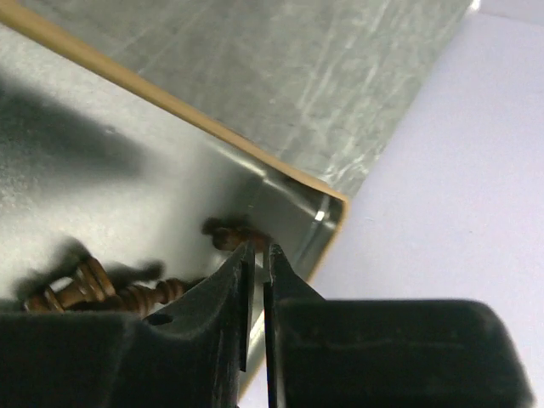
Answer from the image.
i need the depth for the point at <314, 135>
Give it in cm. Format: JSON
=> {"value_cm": 24.0}
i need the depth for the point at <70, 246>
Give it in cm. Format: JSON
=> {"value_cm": 13.4}
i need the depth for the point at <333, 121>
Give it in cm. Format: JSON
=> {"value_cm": 25.1}
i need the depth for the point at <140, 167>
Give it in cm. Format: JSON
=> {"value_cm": 14.1}
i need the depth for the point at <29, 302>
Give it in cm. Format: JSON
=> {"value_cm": 12.9}
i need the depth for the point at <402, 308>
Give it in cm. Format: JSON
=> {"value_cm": 3.5}
